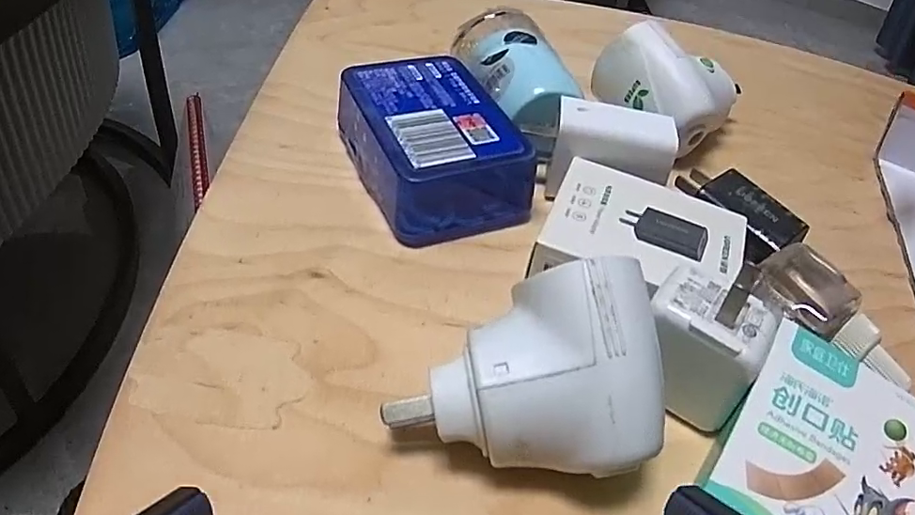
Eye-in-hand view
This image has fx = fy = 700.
From this vantage point, how far off is the white charger block at pixel (640,143) (millimetres)? About 244 millimeters
From this vantage point, how far off is the blue plastic box at pixel (441,160) (millimetres)? About 233 millimeters
From this vantage point, how far off is the white charger box at pixel (609,210) (millimetres)? About 230 millimeters
Judging by the image, how wide do you think the blue plastic box at pixel (441,160) is (millimetres)? About 62 millimeters
